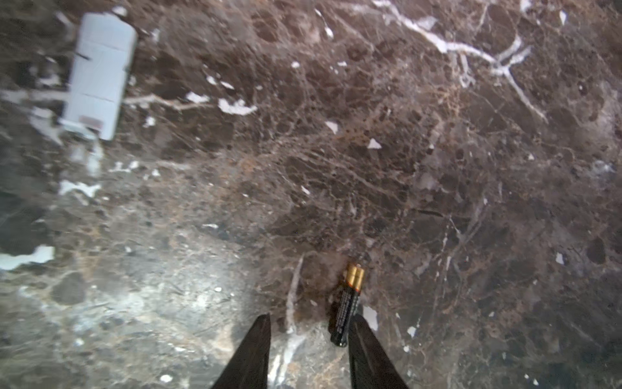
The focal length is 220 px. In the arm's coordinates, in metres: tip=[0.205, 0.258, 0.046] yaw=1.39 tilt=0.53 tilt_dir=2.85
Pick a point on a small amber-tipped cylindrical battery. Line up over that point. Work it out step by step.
Small amber-tipped cylindrical battery: at (348, 303)
Where the gripper would land: (302, 295)
Error right in the image ≈ 0.027 m
Error up in the image ≈ -0.002 m
Image right, in the arm's axes = (cos(yaw), sin(yaw)) = (cos(1.39), sin(1.39)) = (0.180, 0.984)
Image up, in the arm's axes = (-sin(yaw), cos(yaw)) = (-0.984, 0.180)
Move = error right · image right + error up · image up = 0.027 · (0.180, 0.984) + (-0.002) · (-0.984, 0.180) = (0.007, 0.026) m
Goal = tip + move = (0.205, 0.258) + (0.007, 0.026) = (0.212, 0.284) m
Distance to move = √(0.007² + 0.026²) = 0.027 m
Lined up already (within 0.02 m)? 0.027 ≥ 0.02, so no
